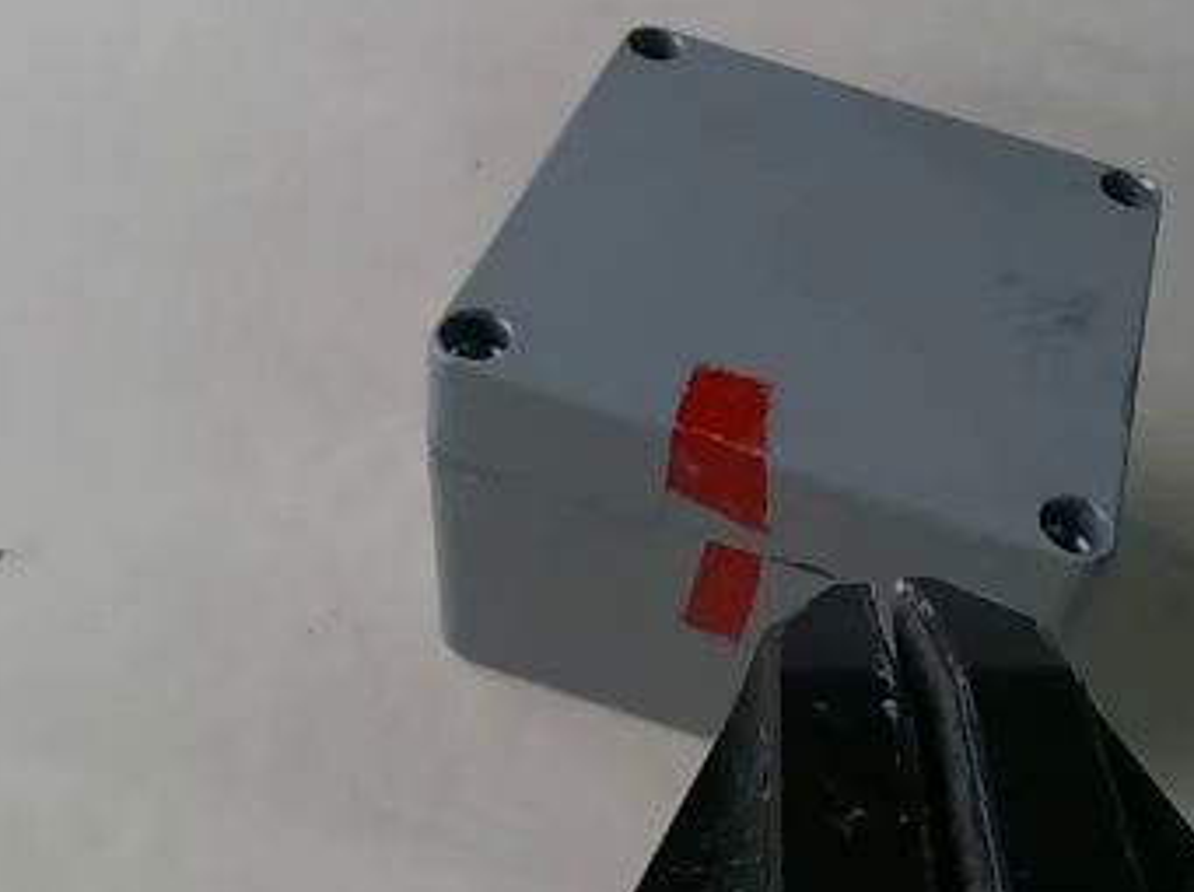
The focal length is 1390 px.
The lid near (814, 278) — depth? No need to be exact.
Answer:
17 cm
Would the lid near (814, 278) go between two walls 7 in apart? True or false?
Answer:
True
